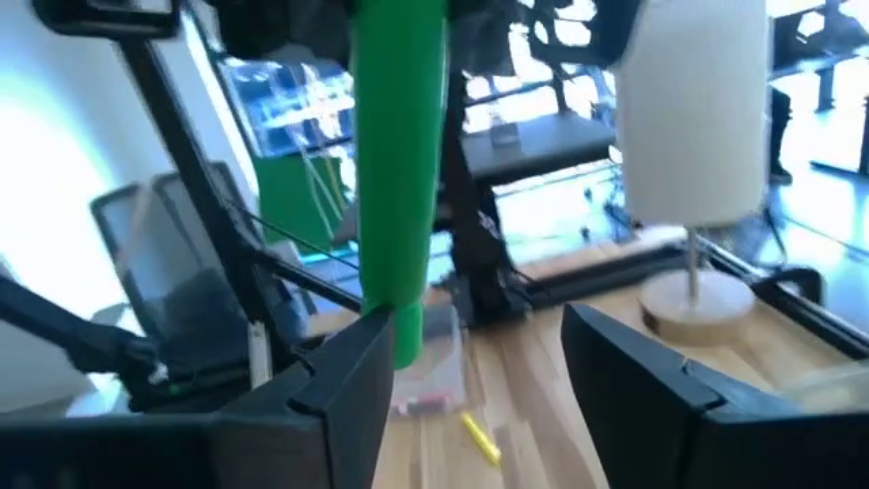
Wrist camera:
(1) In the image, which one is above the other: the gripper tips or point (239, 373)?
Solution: the gripper tips
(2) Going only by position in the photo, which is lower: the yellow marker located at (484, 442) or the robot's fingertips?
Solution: the yellow marker located at (484, 442)
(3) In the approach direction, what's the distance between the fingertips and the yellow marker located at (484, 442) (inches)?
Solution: 11.5 in
